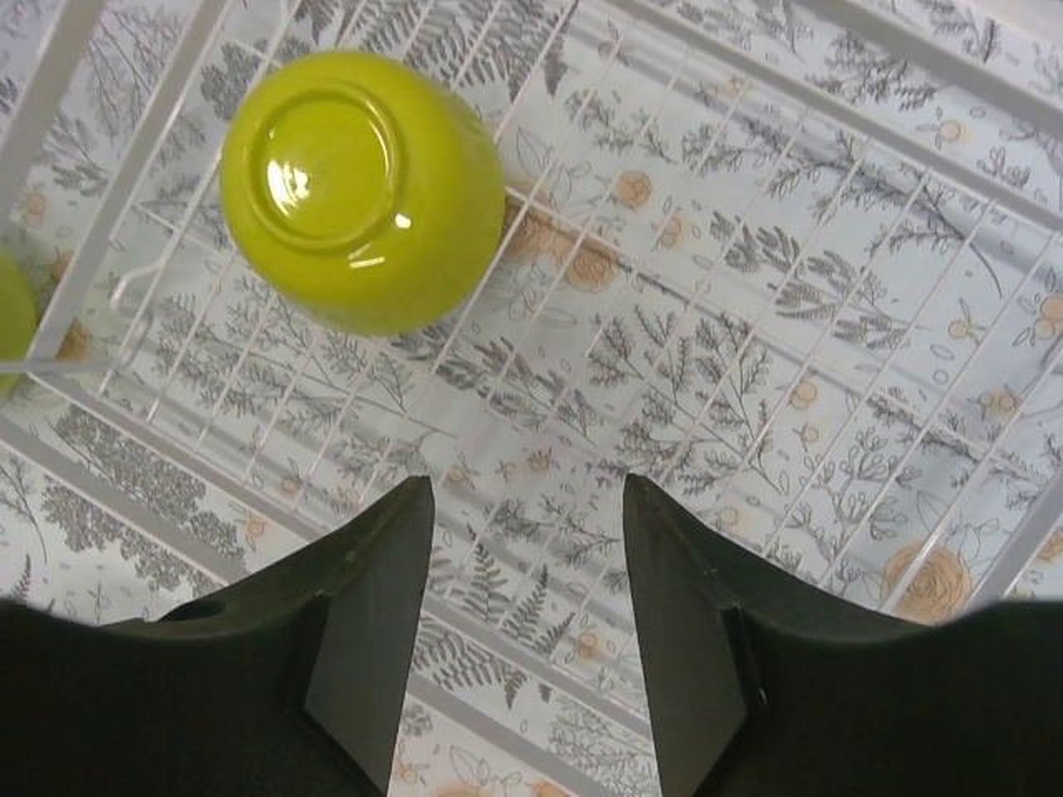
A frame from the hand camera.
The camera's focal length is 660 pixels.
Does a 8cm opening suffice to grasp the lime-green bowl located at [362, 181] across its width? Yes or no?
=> No
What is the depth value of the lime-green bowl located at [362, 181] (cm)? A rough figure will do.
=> Somewhere near 23cm.
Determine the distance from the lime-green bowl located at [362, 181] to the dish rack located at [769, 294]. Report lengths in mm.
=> It's about 190mm.
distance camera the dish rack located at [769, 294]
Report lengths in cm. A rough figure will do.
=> 31cm or so.
